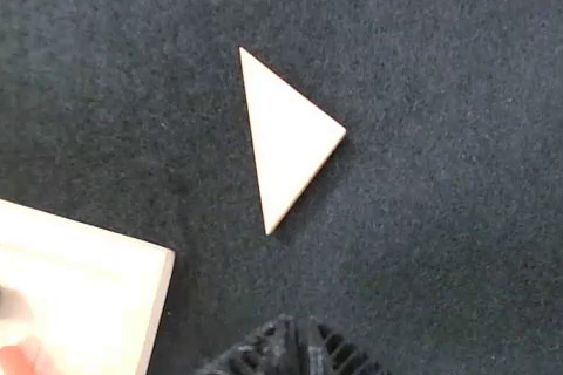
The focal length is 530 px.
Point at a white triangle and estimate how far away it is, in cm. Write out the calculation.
Location: (294, 136)
Opposite edges: (252, 141), (344, 128)
Apparent span = sqrt((344 - 252)**2 + (141 - 128)**2) = 93 px
True span ~ 2.4 cm
Depth = focal length * true span / apparent span = 530 * 2.4 / 93 = 13.7 cm
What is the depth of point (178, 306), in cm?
15.2
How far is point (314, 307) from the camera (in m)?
0.15
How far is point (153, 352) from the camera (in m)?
0.15
